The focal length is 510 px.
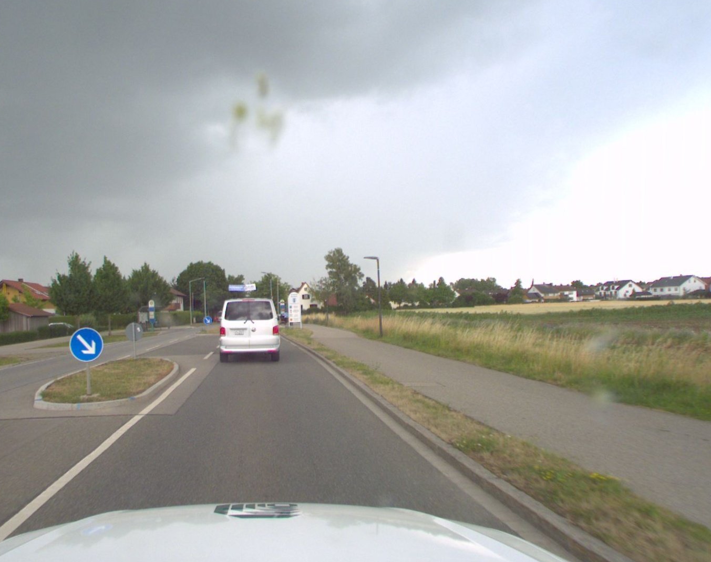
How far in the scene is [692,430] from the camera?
22.4 feet

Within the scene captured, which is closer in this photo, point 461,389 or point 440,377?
point 461,389

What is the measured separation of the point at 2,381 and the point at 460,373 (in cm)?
1148

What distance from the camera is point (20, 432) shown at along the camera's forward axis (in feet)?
19.7

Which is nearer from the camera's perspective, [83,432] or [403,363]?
[83,432]

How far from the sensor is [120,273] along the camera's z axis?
41.6 metres

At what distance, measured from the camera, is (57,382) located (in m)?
10.4

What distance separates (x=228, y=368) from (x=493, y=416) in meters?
8.17

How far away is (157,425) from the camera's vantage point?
652 centimetres

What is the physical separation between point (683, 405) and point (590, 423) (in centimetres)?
214

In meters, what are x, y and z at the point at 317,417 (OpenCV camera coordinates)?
(-0.58, 1.95, 7.30)

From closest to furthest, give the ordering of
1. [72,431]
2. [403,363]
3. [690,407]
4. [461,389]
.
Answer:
[72,431], [690,407], [461,389], [403,363]

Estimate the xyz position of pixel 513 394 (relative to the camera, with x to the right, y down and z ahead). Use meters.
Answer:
(2.56, 1.93, 9.32)

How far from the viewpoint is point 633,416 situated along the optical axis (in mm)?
7627

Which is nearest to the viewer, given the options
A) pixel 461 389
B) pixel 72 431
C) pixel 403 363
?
pixel 72 431

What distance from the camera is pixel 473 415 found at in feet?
23.9

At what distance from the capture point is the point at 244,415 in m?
7.32

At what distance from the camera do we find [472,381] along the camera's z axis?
35.8 feet

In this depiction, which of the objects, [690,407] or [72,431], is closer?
[72,431]

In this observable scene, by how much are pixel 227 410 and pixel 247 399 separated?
1043mm

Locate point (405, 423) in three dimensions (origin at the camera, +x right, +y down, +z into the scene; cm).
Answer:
(58, 181, 667)

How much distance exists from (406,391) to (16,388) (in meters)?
8.74

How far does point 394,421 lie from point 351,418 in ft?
1.94
